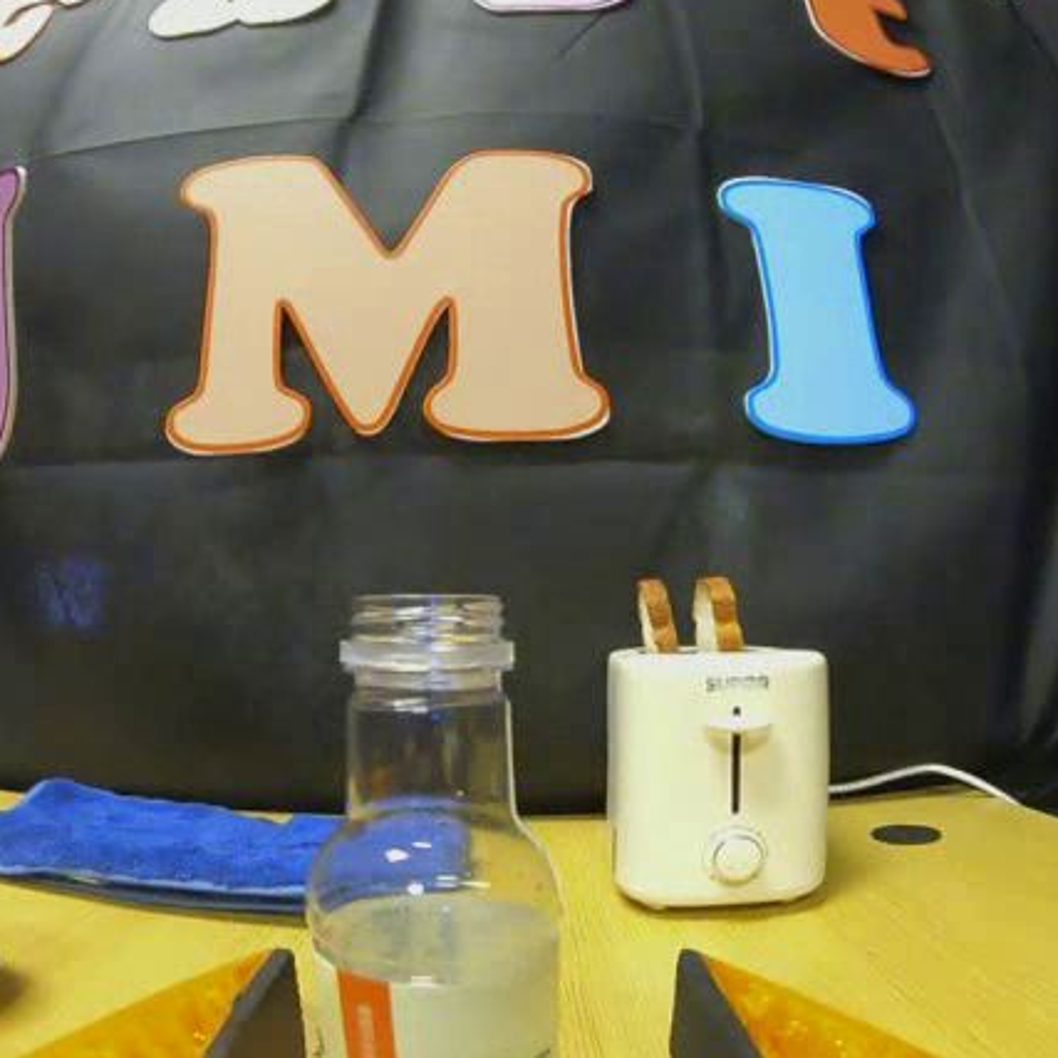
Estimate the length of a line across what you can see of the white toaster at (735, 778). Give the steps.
Real size ~ 12.8 cm
Endpoints: (608, 778), (826, 778)
Size in pixels = 826 - 608 = 218 px
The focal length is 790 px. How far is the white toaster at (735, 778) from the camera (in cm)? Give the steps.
Distance from the camera = focal length * real size / size in pixels = 790 * 12.8 / 218 = 46.4 cm
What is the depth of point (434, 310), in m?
0.620
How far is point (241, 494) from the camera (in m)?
0.634
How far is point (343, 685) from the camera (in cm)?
65.2
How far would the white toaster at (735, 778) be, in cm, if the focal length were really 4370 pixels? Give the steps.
Distance from the camera = focal length * real size / size in pixels = 4370 * 12.8 / 218 = 256.6 cm
